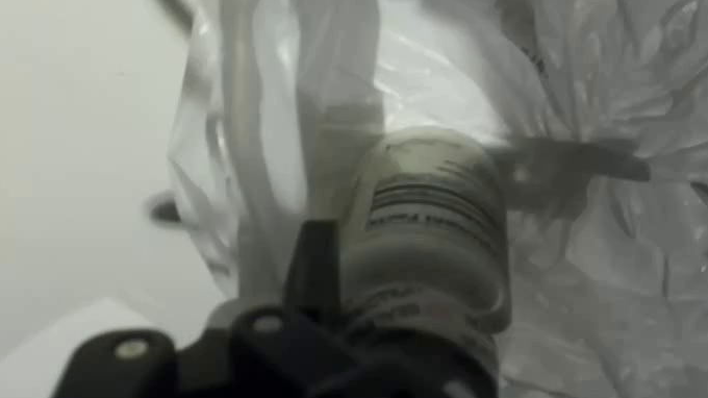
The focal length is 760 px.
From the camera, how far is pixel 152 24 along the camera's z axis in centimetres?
21.4

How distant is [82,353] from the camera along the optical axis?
111mm

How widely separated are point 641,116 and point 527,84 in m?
0.03

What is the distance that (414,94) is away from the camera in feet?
0.68

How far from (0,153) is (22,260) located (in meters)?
0.04

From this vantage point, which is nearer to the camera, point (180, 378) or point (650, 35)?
point (180, 378)

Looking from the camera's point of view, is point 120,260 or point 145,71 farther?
point 120,260

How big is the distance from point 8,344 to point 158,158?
0.10 meters

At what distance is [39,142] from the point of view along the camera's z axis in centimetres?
23.9

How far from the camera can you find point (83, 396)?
0.10 meters

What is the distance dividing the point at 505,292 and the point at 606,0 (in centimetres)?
7.9

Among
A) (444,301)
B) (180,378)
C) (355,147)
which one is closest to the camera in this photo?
(180,378)

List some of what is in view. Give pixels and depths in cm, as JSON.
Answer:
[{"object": "small bottle", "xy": [424, 213], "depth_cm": 17.9}]

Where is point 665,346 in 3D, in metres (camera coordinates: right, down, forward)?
(0.101, 0.048, 0.245)

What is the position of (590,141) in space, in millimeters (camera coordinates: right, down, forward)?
(66, -16, 208)

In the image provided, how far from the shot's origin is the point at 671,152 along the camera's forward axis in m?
0.21

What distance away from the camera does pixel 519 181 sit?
22.0 centimetres

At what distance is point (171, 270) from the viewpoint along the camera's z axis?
0.856 ft
